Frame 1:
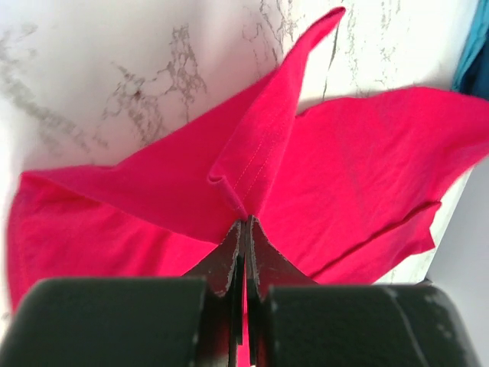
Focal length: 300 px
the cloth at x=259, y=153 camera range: 21.1 cm.
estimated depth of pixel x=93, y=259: 22.6 cm.
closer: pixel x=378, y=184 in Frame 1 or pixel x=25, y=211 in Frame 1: Pixel x=25, y=211 in Frame 1.
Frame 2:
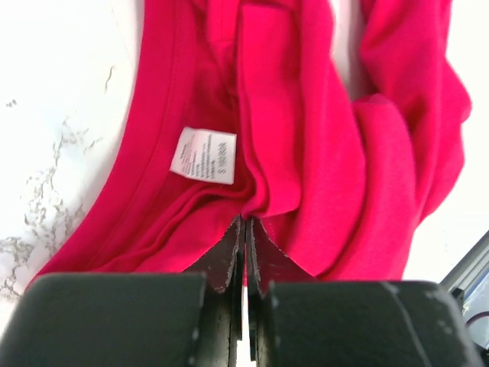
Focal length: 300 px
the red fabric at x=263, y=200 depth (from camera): 13.5 cm.
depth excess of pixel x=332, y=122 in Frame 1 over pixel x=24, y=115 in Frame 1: 14.4 cm.
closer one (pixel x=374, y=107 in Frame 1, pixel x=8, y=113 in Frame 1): Pixel x=8, y=113 in Frame 1.
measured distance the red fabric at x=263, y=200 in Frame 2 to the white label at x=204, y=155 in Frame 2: 3.5 cm.
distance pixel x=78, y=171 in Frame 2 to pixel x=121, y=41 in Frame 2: 6.4 cm.
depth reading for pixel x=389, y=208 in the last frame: 15.9 cm.
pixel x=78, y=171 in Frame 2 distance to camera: 13.9 cm.
